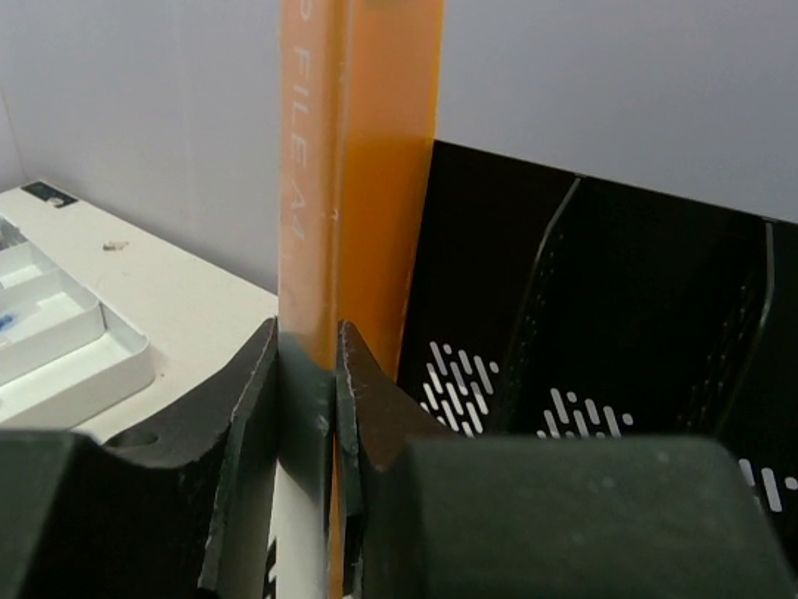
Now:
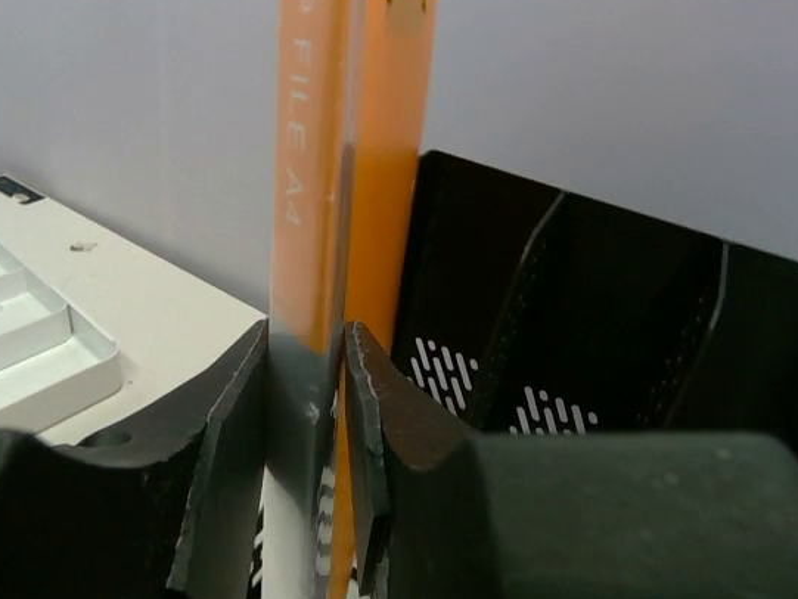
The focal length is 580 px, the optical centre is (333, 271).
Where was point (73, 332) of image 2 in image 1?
[106, 328]
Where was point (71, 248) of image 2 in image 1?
[104, 248]
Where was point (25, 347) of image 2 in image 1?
[61, 344]
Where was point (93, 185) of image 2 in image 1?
[123, 184]
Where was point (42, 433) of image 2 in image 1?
[81, 427]
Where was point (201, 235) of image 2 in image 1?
[228, 228]
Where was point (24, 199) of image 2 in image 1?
[58, 203]
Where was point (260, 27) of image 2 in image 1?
[271, 14]
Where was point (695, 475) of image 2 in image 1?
on the gripper
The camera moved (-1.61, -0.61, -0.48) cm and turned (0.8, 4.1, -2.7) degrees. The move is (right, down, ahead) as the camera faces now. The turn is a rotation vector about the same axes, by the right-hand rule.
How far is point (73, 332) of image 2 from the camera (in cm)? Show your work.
In image 1: (106, 328)
Lens distortion: small
Corrected for the turn = (106, 328) rotated by (-0.8, -4.1, 2.7) degrees = (54, 326)
Parallax in x = 54 − 73 = -19 px
Pixels from centre = 54 − 333 = -279 px
Depth = (focal length × move right − pixels from centre × move ahead) ÷ parallax = (580 × (-1.61) − (-279) × (-0.48)) ÷ (-19) = (-933.8 − 133.92) ÷ (-19) = -1067.72 ÷ (-19) = 56.2 cm
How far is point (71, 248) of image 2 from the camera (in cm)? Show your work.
In image 1: (104, 248)
Lens distortion: small
Corrected for the turn = (104, 248) rotated by (-0.8, -4.1, 2.7) degrees = (56, 243)
Parallax in x = 56 − 71 = -15 px
Pixels from centre = 56 − 333 = -277 px
Depth = (focal length × move right − pixels from centre × move ahead) ÷ parallax = (580 × (-1.61) − (-277) × (-0.48)) ÷ (-15) = (-933.8 − 132.96) ÷ (-15) = -1066.76 ÷ (-15) = 71.1 cm
